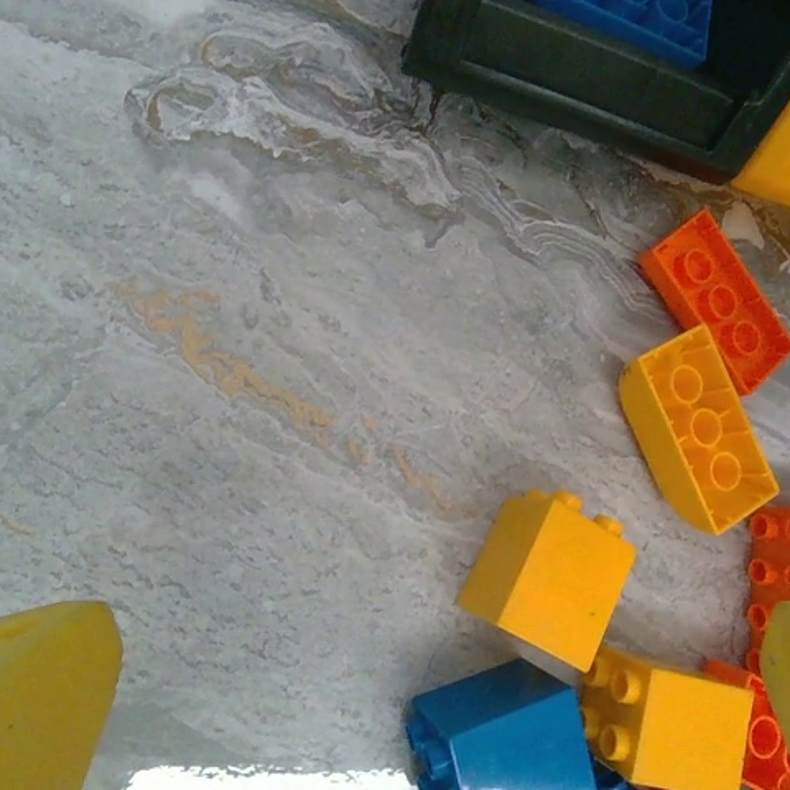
(1) To put the yellow brick @ (548, 575) on the opposite side of the orange brick @ (695, 270) in the camera's view, should it be moved left or right?
a) left
b) right
Solution: b
(2) Going left to right through the image, is the orange brick @ (695, 270) the first of the orange brick @ (695, 270) and the yellow brick @ (548, 575) you would count?
a) yes
b) no
Solution: b
